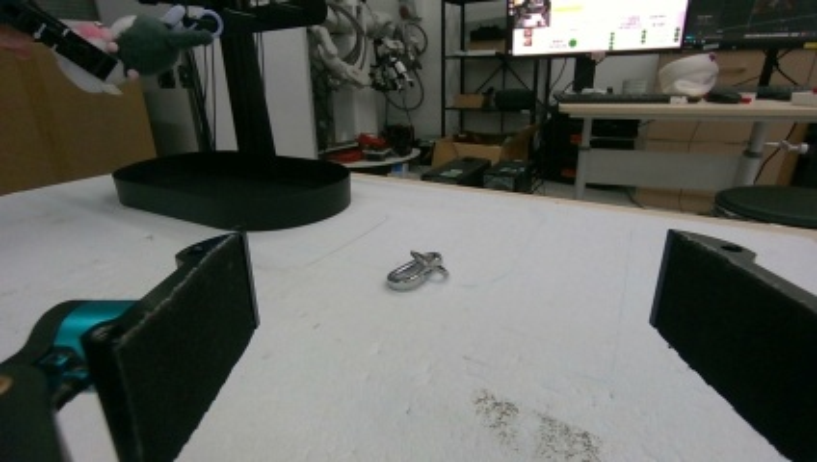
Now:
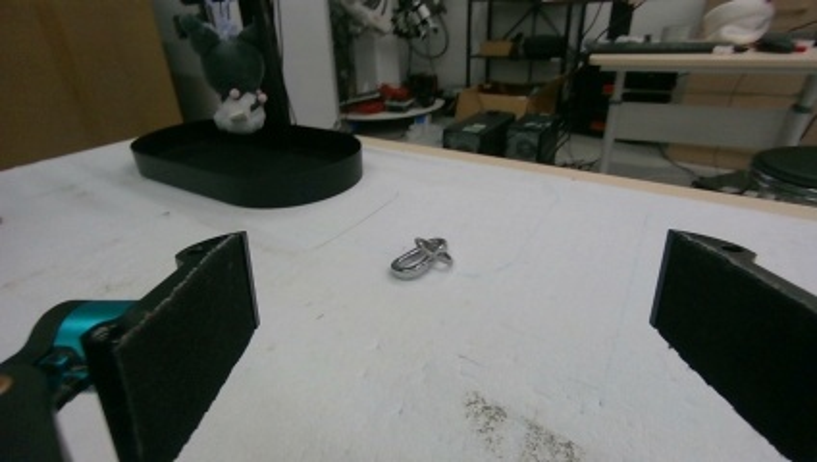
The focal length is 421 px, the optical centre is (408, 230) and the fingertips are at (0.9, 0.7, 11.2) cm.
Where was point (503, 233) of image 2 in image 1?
[496, 249]
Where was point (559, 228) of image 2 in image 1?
[550, 243]
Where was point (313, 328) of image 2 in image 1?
[309, 336]
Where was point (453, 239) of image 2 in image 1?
[447, 254]
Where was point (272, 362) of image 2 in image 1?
[268, 369]
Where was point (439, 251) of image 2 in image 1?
[434, 264]
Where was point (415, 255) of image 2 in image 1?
[410, 268]
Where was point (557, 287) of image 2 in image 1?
[554, 294]
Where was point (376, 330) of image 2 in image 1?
[376, 336]
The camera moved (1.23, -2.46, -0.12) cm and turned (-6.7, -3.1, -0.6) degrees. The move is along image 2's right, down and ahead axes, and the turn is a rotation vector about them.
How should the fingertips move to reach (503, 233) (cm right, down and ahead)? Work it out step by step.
Same point in image 1: (496, 249)
Lens distortion: small
With the camera's turn undone = (496, 249) rotated by (6.7, 3.1, 0.6) degrees = (520, 201)
Disparity in y = 201 - 233 = -32 px
Pixels from centre = 201 - 230 = -29 px
Depth = (focal length * move down - pixels from centre * move ahead) / disparity = (421 * (-2.46) - (-29) * (-0.12)) / (-32) = (-1035.66 - 3.48) / (-32) = -1039.14 / (-32) = 32.5 cm
Right of the camera = (x - centre x) * depth / focal length = (503 - 408) * 32.5 / 421 = 7.3 cm
Down from the camera = (y - centre y) * depth / focal length = (233 - 230) * 32.5 / 421 = 0.2 cm
From the fingertips = (right, down, depth) - fingertips = (7.3, 0.2, 32.5) - (0.9, 0.7, 11.2) = (6.4, -0.5, 21.3) cm
Between the fingers? no
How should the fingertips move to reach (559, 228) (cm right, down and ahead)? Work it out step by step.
Same point in image 1: (550, 243)
Lens distortion: small
With the camera's turn undone = (550, 243) rotated by (6.7, 3.1, 0.6) degrees = (576, 195)
Disparity in y = 195 - 228 = -33 px
Pixels from centre = 195 - 230 = -35 px
Depth = (focal length * move down - pixels from centre * move ahead) / disparity = (421 * (-2.46) - (-35) * (-0.12)) / (-33) = (-1035.66 - 4.2) / (-33) = -1039.86 / (-33) = 31.5 cm
Right of the camera = (x - centre x) * depth / focal length = (559 - 408) * 31.5 / 421 = 11.3 cm
Down from the camera = (y - centre y) * depth / focal length = (228 - 230) * 31.5 / 421 = -0.1 cm
From the fingertips = (right, down, depth) - fingertips = (11.3, -0.1, 31.5) - (0.9, 0.7, 11.2) = (10.4, -0.8, 20.3) cm
Between the fingers? no
